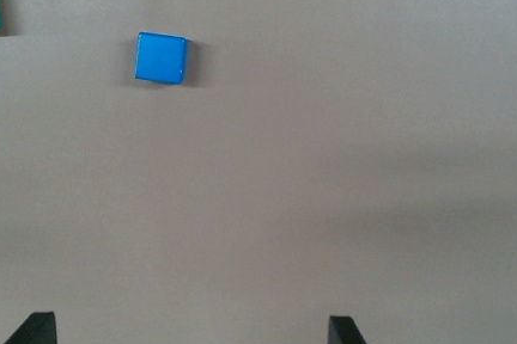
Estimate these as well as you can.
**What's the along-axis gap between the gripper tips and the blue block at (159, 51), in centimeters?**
approximately 35.1 centimeters

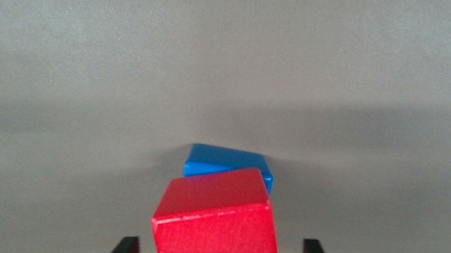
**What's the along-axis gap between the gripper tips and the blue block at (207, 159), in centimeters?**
approximately 2.7 centimeters

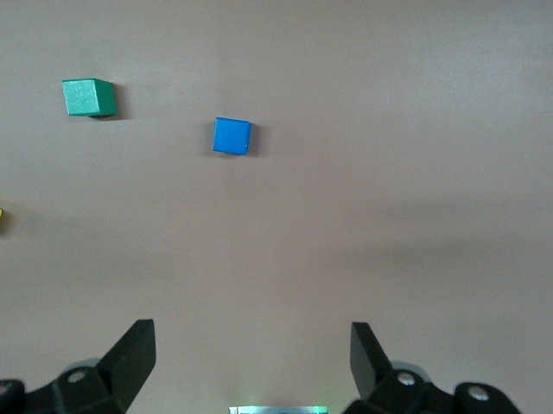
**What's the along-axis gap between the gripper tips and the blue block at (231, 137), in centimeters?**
approximately 35.3 centimeters

